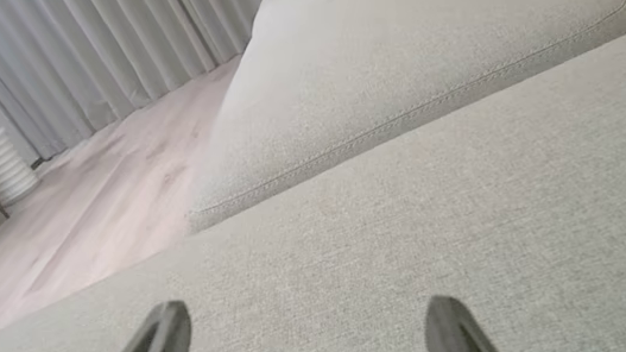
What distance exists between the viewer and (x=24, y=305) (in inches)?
69.01

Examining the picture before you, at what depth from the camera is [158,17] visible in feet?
12.428

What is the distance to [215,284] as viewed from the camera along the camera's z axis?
1.176ft

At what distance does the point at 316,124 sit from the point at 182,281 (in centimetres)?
31.1

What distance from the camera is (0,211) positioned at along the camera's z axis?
10.007 feet

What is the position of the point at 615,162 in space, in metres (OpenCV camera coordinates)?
(0.142, -0.006, 0.282)

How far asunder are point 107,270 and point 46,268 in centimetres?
45.3

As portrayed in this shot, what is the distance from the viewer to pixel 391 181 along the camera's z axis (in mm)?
374

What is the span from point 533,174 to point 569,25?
0.355m

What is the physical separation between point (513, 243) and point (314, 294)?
10.0cm

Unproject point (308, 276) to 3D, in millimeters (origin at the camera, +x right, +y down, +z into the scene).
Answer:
(-3, 55, 313)

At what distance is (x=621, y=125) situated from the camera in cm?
31.0

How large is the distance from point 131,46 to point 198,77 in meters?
0.461

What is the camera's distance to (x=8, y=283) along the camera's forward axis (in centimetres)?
201.5

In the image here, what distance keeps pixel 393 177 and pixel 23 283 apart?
1902mm

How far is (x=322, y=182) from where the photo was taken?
44.7 centimetres

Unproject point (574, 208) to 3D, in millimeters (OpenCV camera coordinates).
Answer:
(117, 15, 265)

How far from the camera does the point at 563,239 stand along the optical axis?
0.820 ft
